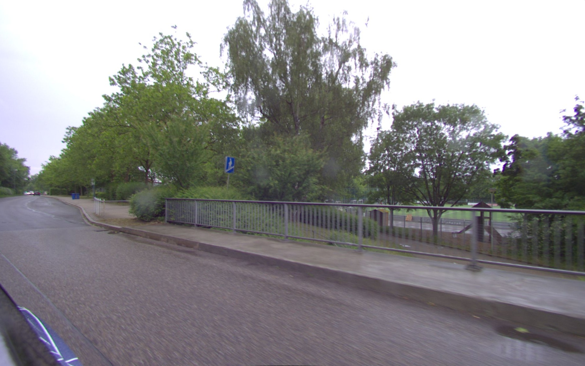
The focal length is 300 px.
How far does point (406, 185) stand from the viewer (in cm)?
3033

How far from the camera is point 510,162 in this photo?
28.1m

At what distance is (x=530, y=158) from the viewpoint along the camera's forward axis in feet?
82.8

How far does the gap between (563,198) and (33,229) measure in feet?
98.3

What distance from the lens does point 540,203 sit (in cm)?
1994

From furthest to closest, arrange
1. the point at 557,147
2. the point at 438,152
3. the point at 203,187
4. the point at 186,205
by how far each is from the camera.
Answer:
1. the point at 438,152
2. the point at 557,147
3. the point at 203,187
4. the point at 186,205

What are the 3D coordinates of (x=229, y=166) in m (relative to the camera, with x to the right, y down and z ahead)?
(-3.28, -0.81, 17.09)

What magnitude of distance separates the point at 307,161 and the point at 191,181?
5.05 meters

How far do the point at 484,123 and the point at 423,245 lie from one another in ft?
40.0

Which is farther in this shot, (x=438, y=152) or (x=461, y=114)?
(x=438, y=152)

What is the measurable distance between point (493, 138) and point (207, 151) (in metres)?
27.3

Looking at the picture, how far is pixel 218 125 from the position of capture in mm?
20795

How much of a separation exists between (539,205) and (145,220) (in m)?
25.7

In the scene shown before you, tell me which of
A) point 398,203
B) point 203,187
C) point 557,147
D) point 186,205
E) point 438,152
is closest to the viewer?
point 186,205

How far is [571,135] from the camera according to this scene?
791 inches

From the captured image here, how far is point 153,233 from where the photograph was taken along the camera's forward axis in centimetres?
1101

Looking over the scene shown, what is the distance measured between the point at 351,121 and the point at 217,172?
9.48 m

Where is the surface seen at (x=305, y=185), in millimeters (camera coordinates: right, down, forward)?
(803, 147, 13673)

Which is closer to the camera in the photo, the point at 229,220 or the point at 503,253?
the point at 229,220

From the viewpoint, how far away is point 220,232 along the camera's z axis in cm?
964

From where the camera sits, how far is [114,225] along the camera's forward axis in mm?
14066

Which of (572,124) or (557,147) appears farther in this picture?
(557,147)

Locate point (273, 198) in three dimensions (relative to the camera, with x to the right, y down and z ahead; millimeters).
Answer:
(-645, 723, 13527)
